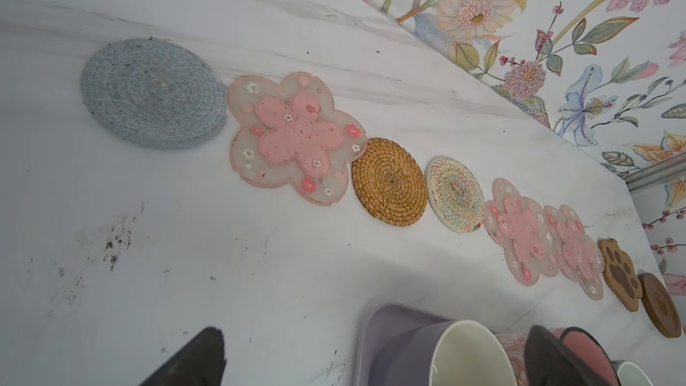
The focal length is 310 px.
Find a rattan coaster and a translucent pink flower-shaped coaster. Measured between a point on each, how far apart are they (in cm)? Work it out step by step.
Rattan coaster: pixel (386, 173), depth ≈ 37.9 cm
Translucent pink flower-shaped coaster: pixel (297, 140), depth ≈ 33.2 cm
Offset in the image plane ≈ 10.2 cm
Depth offset = 37.9 - 33.2 = 4.7 cm
Straight-line distance = sqrt(offset in the image plane^2 + depth offset^2) = sqrt(10.2^2 + 4.7^2) = 11.2 cm
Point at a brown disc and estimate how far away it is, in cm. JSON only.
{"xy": [658, 302], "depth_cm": 59.7}
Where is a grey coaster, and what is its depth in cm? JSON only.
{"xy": [152, 92], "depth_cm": 27.5}
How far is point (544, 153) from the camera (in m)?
0.632
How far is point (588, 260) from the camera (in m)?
0.542
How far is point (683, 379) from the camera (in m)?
0.545
